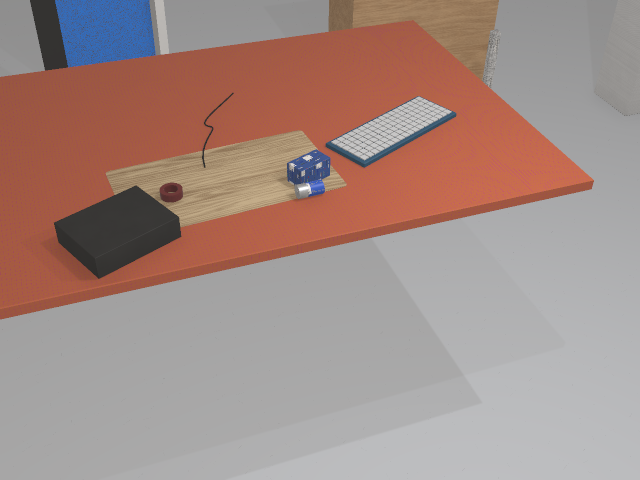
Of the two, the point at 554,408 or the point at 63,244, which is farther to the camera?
the point at 554,408

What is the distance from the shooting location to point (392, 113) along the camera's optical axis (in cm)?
205.6

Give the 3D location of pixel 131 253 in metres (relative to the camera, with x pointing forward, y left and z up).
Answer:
(1.581, 0.378, -0.027)

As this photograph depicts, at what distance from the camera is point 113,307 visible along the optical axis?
283.9cm

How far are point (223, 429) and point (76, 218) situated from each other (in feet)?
3.42

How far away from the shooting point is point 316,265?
3.04m

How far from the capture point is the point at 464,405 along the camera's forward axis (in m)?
2.52

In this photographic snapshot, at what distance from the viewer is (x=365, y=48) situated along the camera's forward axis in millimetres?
2400

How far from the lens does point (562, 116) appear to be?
157.06 inches

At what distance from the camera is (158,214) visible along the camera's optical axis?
5.354 feet

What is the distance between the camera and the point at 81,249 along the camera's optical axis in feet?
5.09

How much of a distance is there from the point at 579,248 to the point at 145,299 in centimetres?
170.7

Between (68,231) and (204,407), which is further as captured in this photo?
(204,407)

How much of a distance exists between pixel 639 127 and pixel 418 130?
2.36 metres

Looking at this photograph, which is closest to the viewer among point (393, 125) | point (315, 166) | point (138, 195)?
point (138, 195)

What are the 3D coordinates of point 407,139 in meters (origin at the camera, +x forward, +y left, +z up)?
(1.962, -0.218, 0.250)

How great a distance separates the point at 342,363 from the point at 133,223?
1.22m

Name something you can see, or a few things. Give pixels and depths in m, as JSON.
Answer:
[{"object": "keyboard", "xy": [390, 131], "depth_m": 1.984}, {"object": "battery", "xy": [309, 189], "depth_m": 1.761}]
